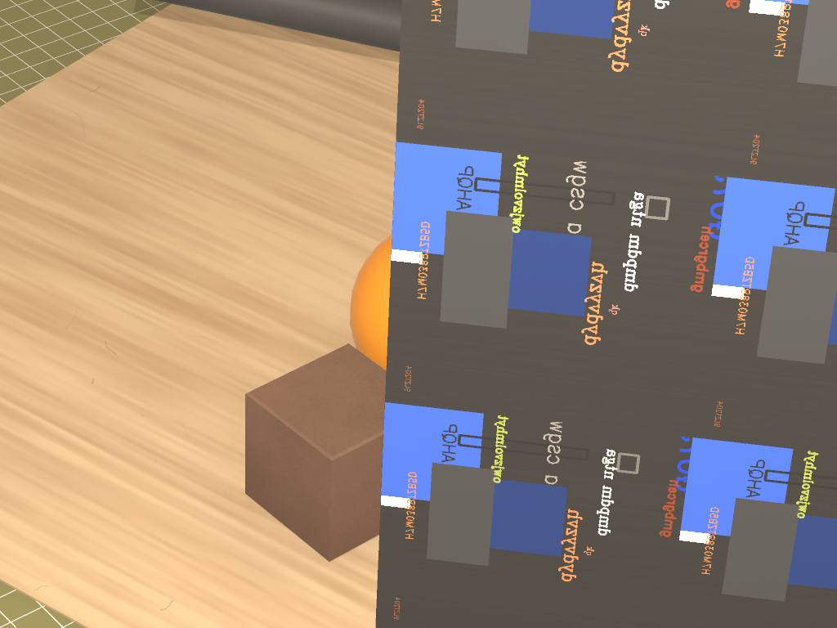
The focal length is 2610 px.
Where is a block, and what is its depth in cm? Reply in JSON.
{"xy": [320, 450], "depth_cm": 81.9}
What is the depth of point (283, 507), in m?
0.850
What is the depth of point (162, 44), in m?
1.101
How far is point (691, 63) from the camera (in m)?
0.612
